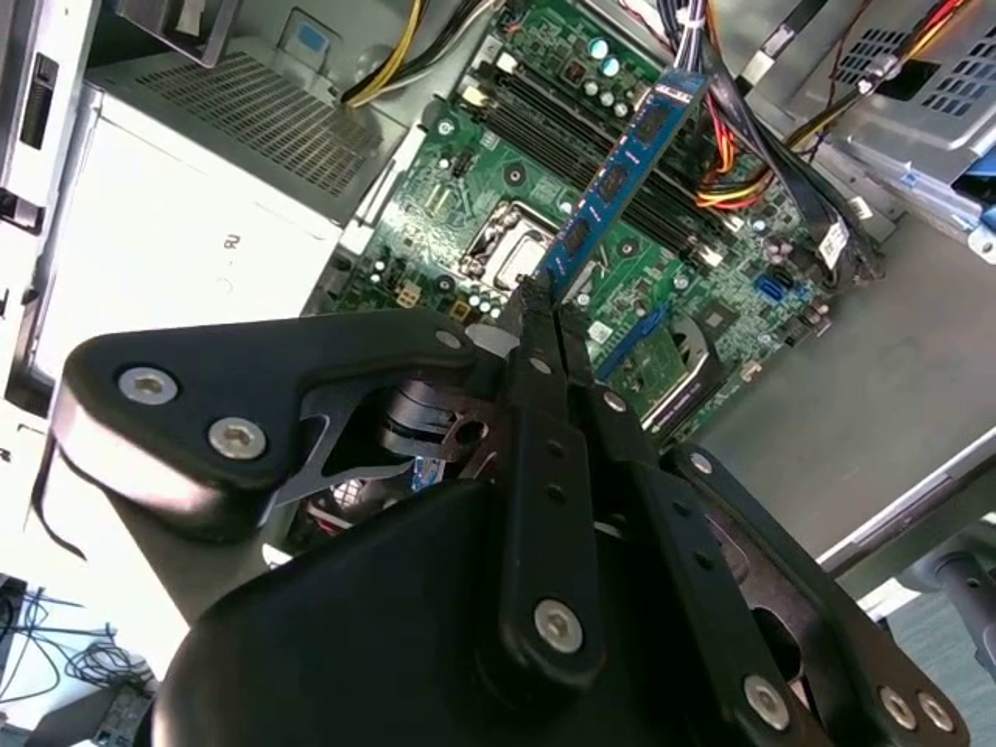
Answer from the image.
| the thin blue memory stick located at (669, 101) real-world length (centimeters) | 6 |
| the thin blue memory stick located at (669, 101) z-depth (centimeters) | 16 |
